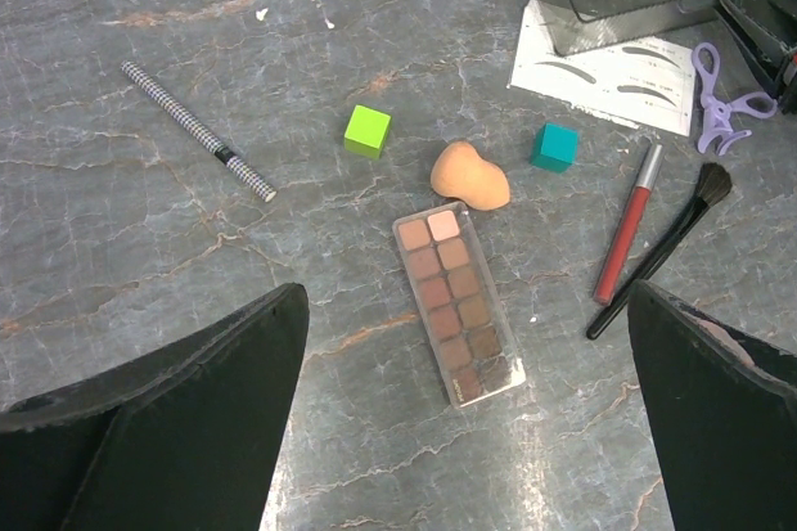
Looking at the lilac scissors at column 719, row 109 and the long brown eyeshadow palette at column 469, row 332, the one lying closer to the gripper's fingertips is the long brown eyeshadow palette.
Carrying the black brush at column 715, row 183 to the long brown eyeshadow palette at column 469, row 332 means a horizontal move to the left in the frame.
the on-screen vertical direction for getting the black brush at column 715, row 183 to the long brown eyeshadow palette at column 469, row 332 is down
